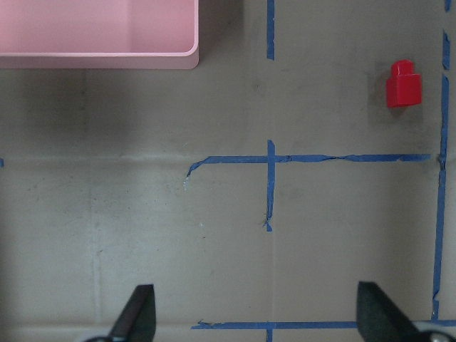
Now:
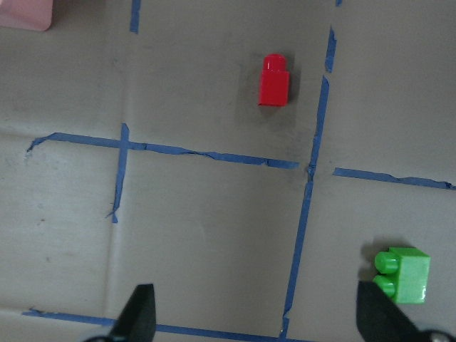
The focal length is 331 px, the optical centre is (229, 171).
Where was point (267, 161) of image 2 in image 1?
[401, 156]
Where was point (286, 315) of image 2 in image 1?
[436, 298]
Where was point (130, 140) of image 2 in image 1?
[276, 154]
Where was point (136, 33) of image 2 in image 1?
[273, 59]
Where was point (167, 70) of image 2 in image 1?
[303, 88]
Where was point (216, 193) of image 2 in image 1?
[358, 192]
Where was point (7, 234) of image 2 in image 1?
[172, 255]
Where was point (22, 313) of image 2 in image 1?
[191, 327]
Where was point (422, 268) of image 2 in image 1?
out of view
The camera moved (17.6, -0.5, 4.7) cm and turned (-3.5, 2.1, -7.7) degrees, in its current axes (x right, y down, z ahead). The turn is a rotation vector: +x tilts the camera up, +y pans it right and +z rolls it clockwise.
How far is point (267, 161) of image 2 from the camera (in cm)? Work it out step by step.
Match in image 1: (401, 156)
Lens distortion: small
With the camera's turn undone = (401, 156) rotated by (3.5, -2.1, 7.7) degrees = (388, 158)
Disparity in x = 388 − 267 = 121 px
Pixels from centre = 388 − 229 = 159 px
Depth = (focal length × move right − pixels from centre × move ahead) ÷ disparity = (331 × 17.6 − 159 × 4.7) ÷ 121 = (5825.6 − 747.3) ÷ 121 = 5078.3 ÷ 121 = 42.0 cm
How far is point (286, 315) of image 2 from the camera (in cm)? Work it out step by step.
Match in image 1: (436, 298)
Lens distortion: small
With the camera's turn undone = (436, 298) rotated by (3.5, -2.1, 7.7) degrees = (398, 297)
Disparity in x = 398 − 286 = 112 px
Pixels from centre = 398 − 229 = 169 px
Depth = (focal length × move right − pixels from centre × move ahead) ÷ disparity = (331 × 17.6 − 169 × 4.7) ÷ 112 = (5825.6 − 794.3) ÷ 112 = 5031.3 ÷ 112 = 44.9 cm
